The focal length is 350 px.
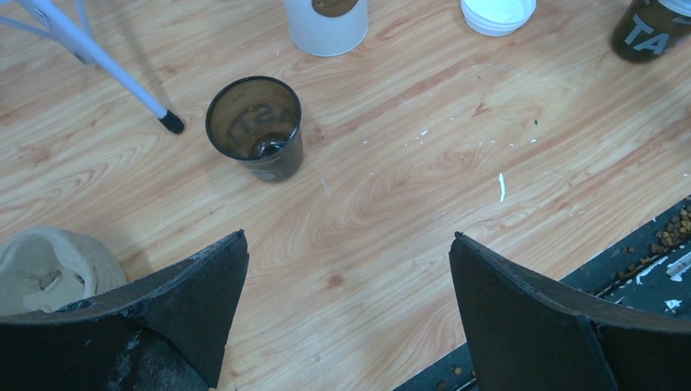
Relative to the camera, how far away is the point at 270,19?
47.9 centimetres

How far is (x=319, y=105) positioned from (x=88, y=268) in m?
0.29

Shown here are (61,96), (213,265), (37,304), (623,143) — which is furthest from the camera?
(61,96)

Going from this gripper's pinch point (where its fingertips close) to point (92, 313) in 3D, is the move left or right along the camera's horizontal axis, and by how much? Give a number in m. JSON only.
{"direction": "left", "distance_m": 0.047}

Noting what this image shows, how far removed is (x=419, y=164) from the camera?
1.318ft

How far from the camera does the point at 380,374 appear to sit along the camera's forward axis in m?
0.33

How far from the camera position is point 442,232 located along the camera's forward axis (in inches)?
14.79

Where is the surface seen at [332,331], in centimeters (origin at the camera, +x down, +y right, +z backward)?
(13.1, -1.9, -34.9)

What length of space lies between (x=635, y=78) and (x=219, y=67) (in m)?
0.52

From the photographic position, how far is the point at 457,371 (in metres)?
0.35

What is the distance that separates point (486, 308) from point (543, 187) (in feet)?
1.08

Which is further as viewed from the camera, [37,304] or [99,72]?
[99,72]

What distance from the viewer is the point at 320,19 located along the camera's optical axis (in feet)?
1.30

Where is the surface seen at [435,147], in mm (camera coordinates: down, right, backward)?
(-59, 97, -408)

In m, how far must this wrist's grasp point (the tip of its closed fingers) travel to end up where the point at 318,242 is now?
0.23

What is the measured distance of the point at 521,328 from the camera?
0.288 ft

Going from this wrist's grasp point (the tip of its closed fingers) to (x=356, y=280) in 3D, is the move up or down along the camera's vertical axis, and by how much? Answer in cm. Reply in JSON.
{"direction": "down", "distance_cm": 6.7}

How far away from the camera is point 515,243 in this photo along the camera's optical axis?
36.9 cm

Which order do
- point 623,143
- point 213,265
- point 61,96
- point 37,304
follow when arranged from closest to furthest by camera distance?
point 213,265 < point 37,304 < point 623,143 < point 61,96

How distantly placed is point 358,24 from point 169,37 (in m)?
0.26

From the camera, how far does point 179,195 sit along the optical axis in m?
0.40

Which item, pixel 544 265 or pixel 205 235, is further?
pixel 205 235

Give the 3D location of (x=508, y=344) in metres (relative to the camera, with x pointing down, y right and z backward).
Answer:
(0.040, 0.043, -0.095)

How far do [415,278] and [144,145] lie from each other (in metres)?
0.35

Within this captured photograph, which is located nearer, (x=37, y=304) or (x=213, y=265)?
(x=213, y=265)

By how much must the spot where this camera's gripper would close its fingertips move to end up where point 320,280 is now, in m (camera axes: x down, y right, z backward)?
(0.067, -0.031, -0.215)

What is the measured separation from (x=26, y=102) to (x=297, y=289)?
1.429 ft
